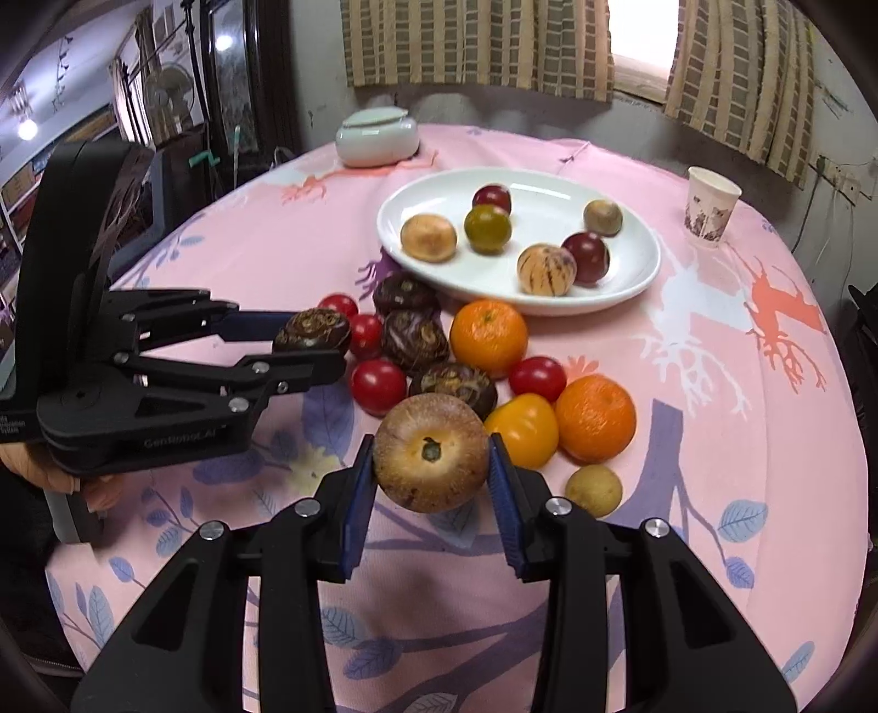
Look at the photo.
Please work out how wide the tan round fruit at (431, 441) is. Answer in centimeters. 3.8 centimeters
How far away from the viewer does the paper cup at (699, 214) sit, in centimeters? 27.5 centimeters
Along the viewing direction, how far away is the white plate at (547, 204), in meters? 0.333 meters
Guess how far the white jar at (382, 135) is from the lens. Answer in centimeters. 42.6 centimeters
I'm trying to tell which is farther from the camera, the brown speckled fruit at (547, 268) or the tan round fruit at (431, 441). the brown speckled fruit
